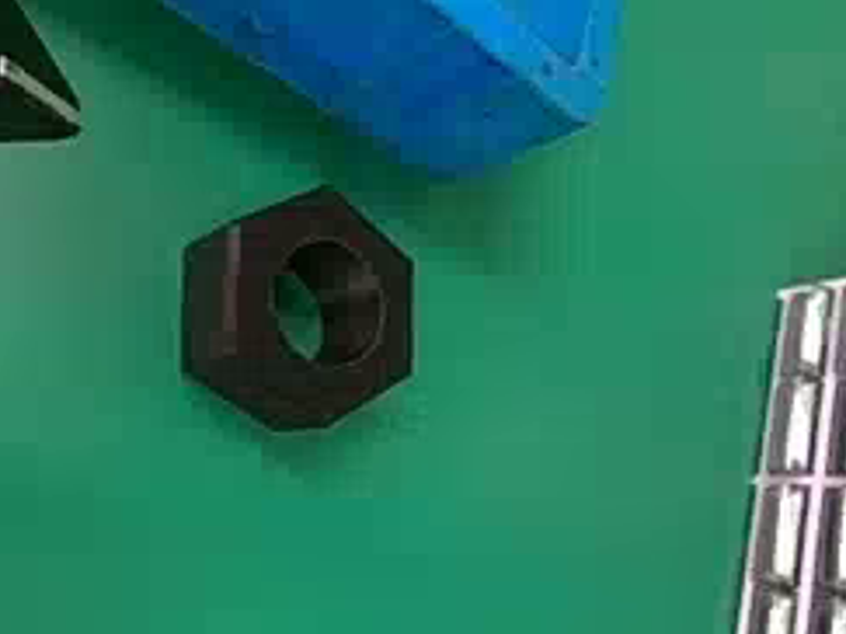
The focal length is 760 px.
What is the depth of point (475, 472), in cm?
40.8
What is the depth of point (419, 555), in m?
0.382
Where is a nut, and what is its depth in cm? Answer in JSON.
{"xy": [311, 238], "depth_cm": 29.3}
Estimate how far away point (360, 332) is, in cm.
32.2
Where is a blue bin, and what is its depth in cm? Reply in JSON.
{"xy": [464, 78], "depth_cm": 30.9}
